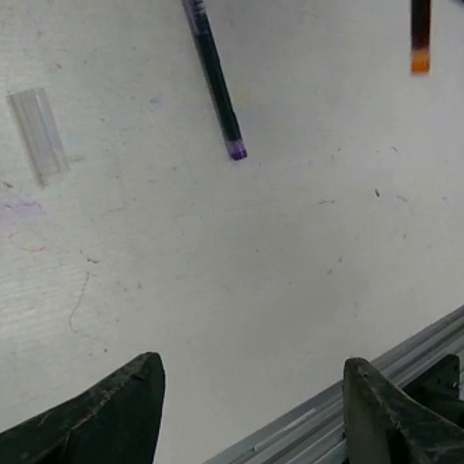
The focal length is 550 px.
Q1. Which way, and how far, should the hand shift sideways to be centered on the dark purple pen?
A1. Approximately 3.1 centimeters to the left.

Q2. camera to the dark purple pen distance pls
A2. It's about 31.9 centimeters away.

